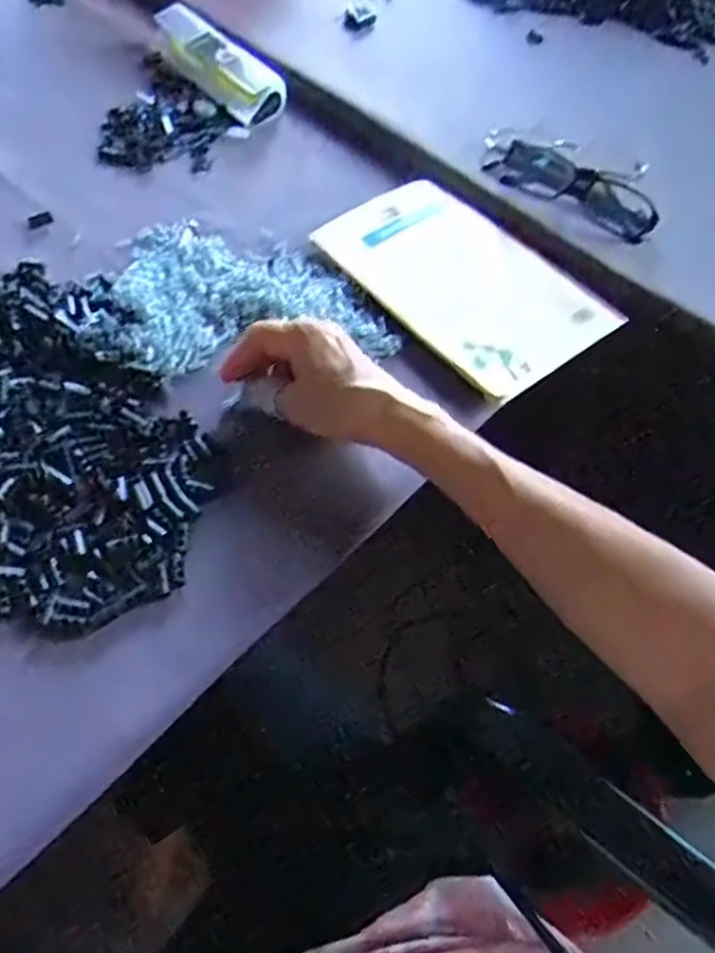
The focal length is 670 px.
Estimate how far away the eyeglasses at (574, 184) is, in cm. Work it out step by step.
Edge pixels: (486, 136), (659, 217)
True span ≈ 15.7 cm
Span in the image = √((659 − 486)² + (217 − 136)²) = 191 px
Distance = focal length × true span ÷ span in the image = 670 × 15.7 ÷ 191 = 55.1 cm
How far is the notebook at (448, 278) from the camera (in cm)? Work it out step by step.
Edge pixels: (369, 200), (566, 363)
True span ≈ 19.2 cm
Span in the image = √((566 − 369)² + (363 − 200)²) = 256 px
Distance = focal length × true span ÷ span in the image = 670 × 19.2 ÷ 256 = 50.2 cm
